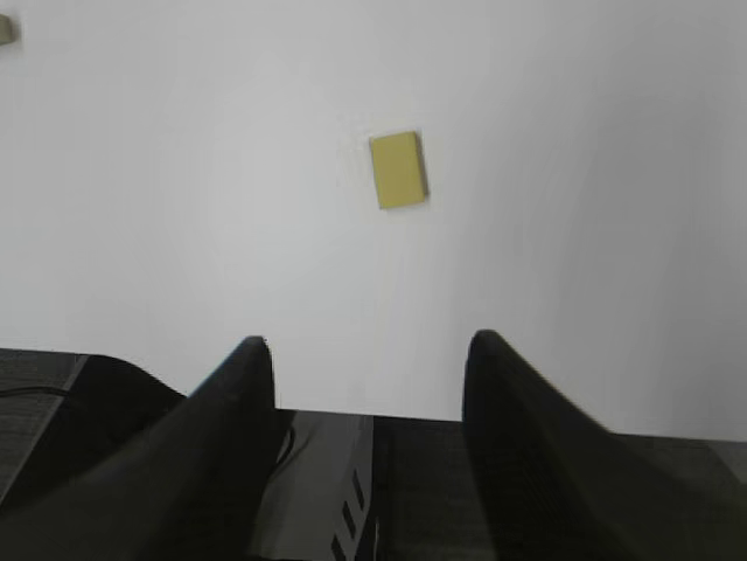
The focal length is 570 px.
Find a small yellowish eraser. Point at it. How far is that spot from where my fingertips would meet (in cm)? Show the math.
Where the fingertips would meet: at (370, 379), depth ≈ 12.1 cm
Small yellowish eraser: at (395, 152), depth ≈ 24.4 cm
Ahead = object depth - fingertip depth = 24.4 - 12.1 = 12.3 cm
Right of the fingertips ≈ 0.9 cm
Down from the fingertips ≈ -7.1 cm
Straight-line distance = √(ahead² + right² + down²) = √(12.3² + 0.9² + (-7.1)²) = 14.2 cm
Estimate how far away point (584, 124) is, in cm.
24.5
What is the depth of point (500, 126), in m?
0.248
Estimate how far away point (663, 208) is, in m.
0.252
